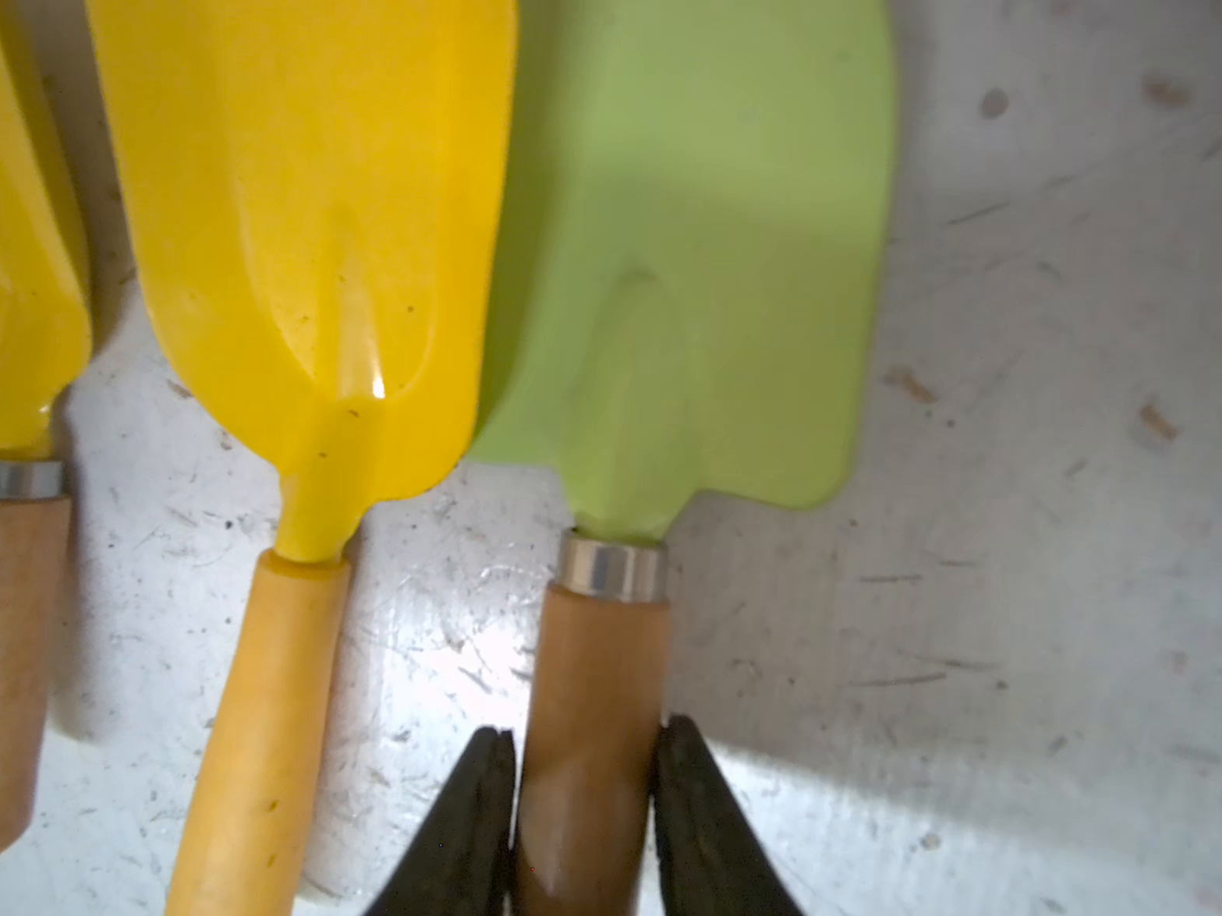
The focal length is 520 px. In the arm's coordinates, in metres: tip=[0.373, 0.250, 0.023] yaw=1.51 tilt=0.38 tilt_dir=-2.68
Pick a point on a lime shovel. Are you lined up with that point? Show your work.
Lime shovel: pixel (695, 267)
Spot straight below the gripper: (575, 756)
Gap right in the picture: about 0.017 m
Gap up in the picture: about 0.079 m
Picture right, in the arm's axes = (cos(yaw), sin(yaw)) = (cos(1.51), sin(1.51)) = (0.061, 0.998)
Picture up, in the arm's axes = (-sin(yaw), cos(yaw)) = (-0.998, 0.061)
Move = gap right * picture right + gap up * picture up = 0.017 * (0.061, 0.998) + 0.079 * (-0.998, 0.061) = (-0.078, 0.022) m
Target = tip + move = (0.373, 0.250) + (-0.078, 0.022) = (0.295, 0.272) m
Distance to move = sqrt((-0.078)^2 + 0.022^2) = 0.081 m
Lined up (within 0.02 m)? 0.081 >= 0.02, so no
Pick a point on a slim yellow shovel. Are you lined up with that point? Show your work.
Slim yellow shovel: pixel (313, 243)
Spot straight below the gripper: (575, 756)
Gap right in the picture: about -0.046 m
Gap up in the picture: about 0.084 m
Picture right, in the arm's axes = (cos(yaw), sin(yaw)) = (cos(1.51), sin(1.51)) = (0.061, 0.998)
Picture up, in the arm's axes = (-sin(yaw), cos(yaw)) = (-0.998, 0.061)
Move = gap right * picture right + gap up * picture up = -0.046 * (0.061, 0.998) + 0.084 * (-0.998, 0.061) = (-0.087, -0.041) m
Target = tip + move = (0.373, 0.250) + (-0.087, -0.041) = (0.286, 0.209) m
Distance to move = sqrt((-0.087)^2 + (-0.041)^2) = 0.096 m
Lined up (within 0.02 m)? 0.096 >= 0.02, so no
